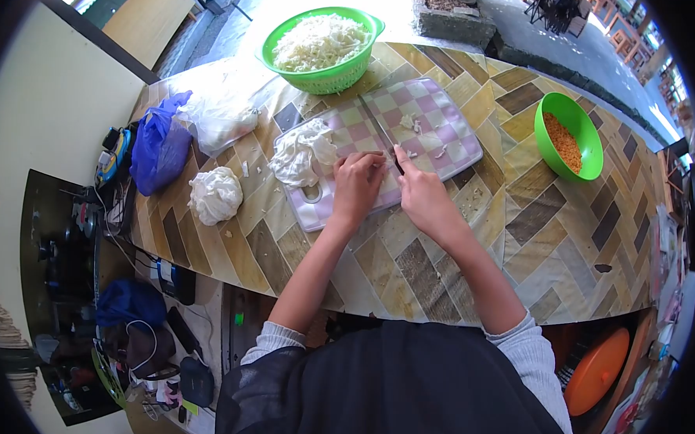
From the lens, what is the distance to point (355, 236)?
0.403 m

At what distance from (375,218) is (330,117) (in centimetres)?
21.1

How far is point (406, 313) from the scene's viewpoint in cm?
36.7

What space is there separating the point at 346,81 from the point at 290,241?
1.023 ft

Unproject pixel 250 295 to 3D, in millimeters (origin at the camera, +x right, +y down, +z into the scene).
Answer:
(-341, 276, 767)

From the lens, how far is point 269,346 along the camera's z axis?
28.1 centimetres

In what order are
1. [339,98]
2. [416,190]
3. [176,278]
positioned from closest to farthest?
[416,190], [339,98], [176,278]

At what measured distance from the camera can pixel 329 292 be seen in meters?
0.392

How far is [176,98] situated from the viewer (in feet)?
1.367

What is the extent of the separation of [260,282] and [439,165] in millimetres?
381

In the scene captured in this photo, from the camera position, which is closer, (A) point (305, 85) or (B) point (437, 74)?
(A) point (305, 85)

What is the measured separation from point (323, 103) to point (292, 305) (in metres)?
0.387

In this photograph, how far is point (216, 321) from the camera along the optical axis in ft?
2.007

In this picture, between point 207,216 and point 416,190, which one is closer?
point 416,190

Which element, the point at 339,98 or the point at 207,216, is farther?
the point at 339,98

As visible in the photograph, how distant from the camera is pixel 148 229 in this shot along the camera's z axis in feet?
1.581

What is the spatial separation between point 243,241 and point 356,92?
37.4cm

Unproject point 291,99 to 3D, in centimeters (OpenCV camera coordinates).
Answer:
(-12.0, -25.8, 47.1)

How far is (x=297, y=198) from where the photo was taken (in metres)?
0.414

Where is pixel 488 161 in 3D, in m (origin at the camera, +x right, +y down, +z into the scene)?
(0.265, -0.103, 0.390)

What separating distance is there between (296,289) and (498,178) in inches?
15.70

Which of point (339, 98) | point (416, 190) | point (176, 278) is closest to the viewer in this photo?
point (416, 190)

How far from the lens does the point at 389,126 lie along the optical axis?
1.376ft
